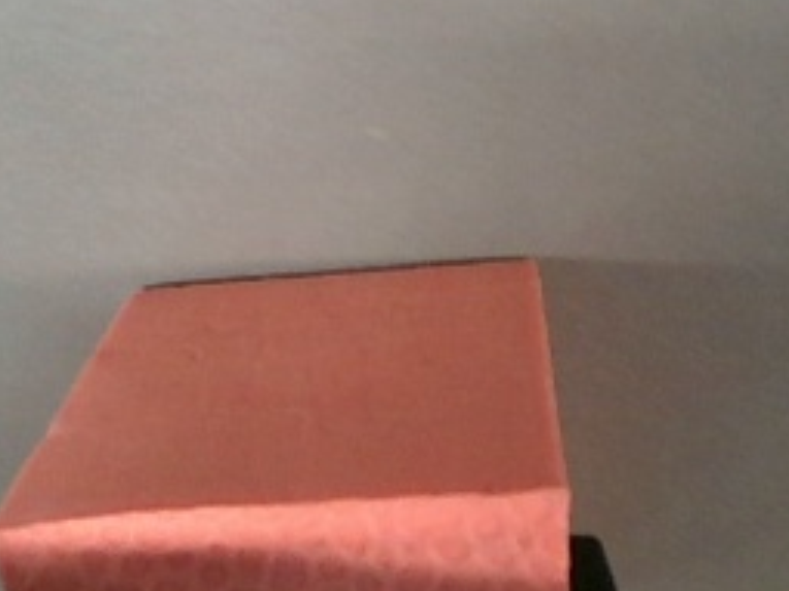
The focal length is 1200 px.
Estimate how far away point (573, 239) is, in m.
0.174
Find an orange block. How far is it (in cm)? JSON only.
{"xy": [280, 533], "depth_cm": 11.8}
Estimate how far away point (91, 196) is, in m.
0.177
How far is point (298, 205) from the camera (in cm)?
17.5
